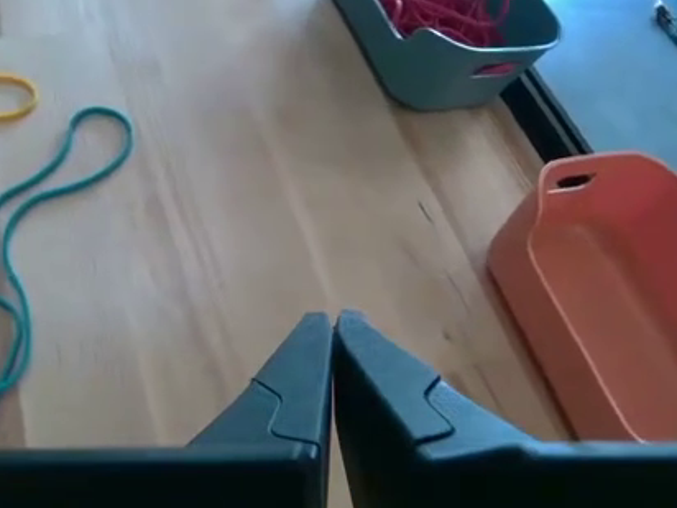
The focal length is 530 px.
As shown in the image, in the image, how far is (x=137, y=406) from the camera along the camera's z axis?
19.9 cm

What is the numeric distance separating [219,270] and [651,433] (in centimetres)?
22.5

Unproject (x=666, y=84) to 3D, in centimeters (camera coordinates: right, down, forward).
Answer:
(134.1, -69.8, 230.4)

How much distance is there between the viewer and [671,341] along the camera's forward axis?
306 mm

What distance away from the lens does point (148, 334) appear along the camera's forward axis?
0.214 m

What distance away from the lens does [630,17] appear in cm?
250.1

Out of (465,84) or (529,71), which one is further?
(529,71)

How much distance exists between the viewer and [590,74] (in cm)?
214.6

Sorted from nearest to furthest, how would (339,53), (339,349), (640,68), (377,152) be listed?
(339,349) → (377,152) → (339,53) → (640,68)

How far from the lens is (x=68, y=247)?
21.8 centimetres

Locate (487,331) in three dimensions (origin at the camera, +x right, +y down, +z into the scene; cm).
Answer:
(7.4, 3.9, 27.7)

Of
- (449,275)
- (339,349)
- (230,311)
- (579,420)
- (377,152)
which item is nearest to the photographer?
(339,349)

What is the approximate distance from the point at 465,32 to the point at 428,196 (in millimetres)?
120

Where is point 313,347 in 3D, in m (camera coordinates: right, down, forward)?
(-0.004, 0.015, 0.085)

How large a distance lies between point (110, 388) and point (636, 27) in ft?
9.458

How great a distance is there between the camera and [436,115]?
0.346m

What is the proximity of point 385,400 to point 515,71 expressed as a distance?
0.307m

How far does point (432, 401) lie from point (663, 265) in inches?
11.34

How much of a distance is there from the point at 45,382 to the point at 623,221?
30.6 cm

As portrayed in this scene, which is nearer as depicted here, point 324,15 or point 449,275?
point 449,275

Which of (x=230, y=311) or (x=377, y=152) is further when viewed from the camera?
(x=377, y=152)

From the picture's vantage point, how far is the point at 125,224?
0.234m

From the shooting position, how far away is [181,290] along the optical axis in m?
0.229
